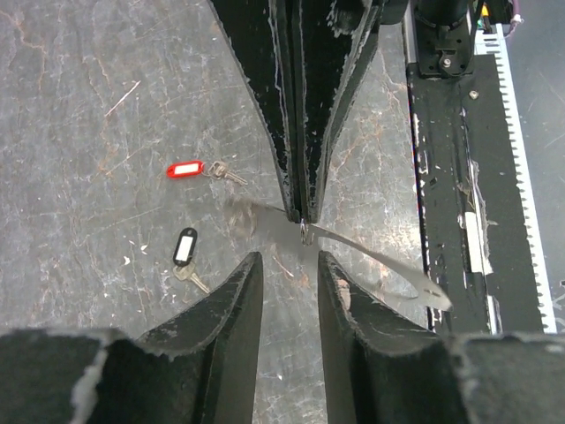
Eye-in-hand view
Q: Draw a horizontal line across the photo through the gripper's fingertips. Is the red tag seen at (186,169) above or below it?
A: above
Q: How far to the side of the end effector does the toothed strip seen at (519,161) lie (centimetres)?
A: right: 27.4 cm
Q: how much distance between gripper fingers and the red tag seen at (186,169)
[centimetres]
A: 36.7 cm
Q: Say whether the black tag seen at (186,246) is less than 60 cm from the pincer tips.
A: yes
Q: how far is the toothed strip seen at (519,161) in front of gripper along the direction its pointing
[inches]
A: 10.0 in
